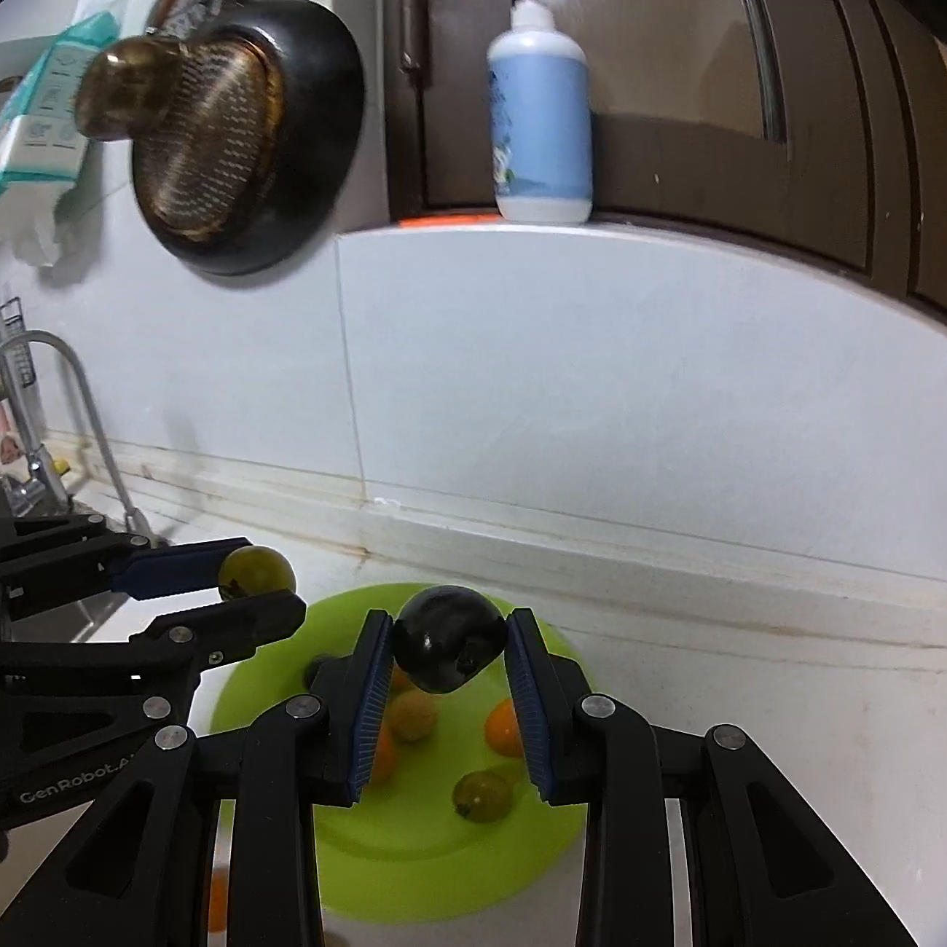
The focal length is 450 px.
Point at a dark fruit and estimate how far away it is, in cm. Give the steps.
Location: (448, 632)
Endpoints: (404, 669), (487, 599)
Size in the image = sqrt((487 - 404)^2 + (669 - 599)^2) = 109 px
Real size ≈ 2.7 cm
Depth = focal length * real size / size in the image = 450 * 2.7 / 109 = 11.1 cm
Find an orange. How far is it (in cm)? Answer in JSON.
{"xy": [500, 728], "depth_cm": 20.7}
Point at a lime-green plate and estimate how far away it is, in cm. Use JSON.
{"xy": [399, 856], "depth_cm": 16.4}
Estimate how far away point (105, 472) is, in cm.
49.1
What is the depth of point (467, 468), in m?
0.309
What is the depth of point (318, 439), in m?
0.342
